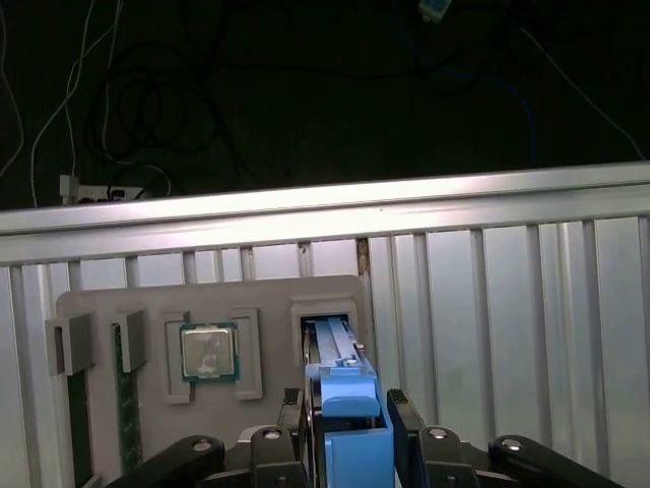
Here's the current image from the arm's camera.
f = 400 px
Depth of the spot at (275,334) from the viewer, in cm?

About 26.7 cm.

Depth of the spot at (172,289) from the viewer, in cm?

About 26.8 cm.

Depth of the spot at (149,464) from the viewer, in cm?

About 9.4 cm.

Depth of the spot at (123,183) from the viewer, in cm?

About 110.3 cm.

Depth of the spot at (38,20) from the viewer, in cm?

About 110.6 cm.

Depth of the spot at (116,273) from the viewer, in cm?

About 27.4 cm.

